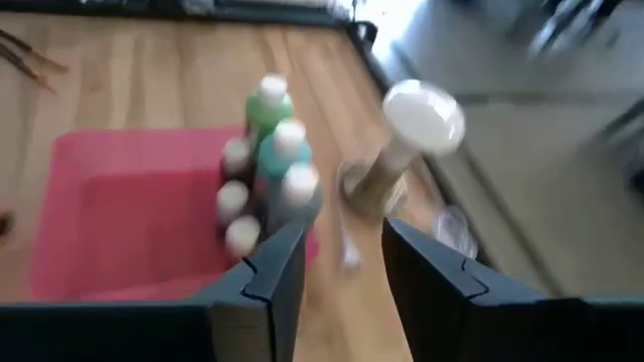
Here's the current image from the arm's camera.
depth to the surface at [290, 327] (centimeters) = 7.9
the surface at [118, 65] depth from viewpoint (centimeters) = 50.8
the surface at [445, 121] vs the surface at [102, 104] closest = surface at [445, 121]
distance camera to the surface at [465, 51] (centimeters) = 266.7
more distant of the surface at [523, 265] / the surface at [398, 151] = surface at [523, 265]
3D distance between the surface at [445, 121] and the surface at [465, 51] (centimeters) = 273.4
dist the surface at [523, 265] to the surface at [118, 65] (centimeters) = 178.2
